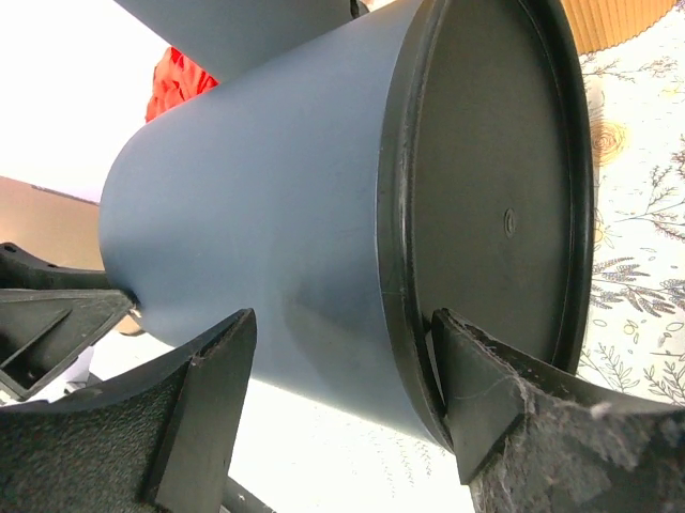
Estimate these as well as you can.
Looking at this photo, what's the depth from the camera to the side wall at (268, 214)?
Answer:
Around 0.155 metres
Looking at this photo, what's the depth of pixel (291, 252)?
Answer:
Around 0.148 metres
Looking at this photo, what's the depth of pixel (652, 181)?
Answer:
Around 0.279 metres
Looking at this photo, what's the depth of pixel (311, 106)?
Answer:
Around 0.146 metres
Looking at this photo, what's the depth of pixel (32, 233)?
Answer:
Around 0.490 metres
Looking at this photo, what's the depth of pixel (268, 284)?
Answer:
Around 0.160 metres
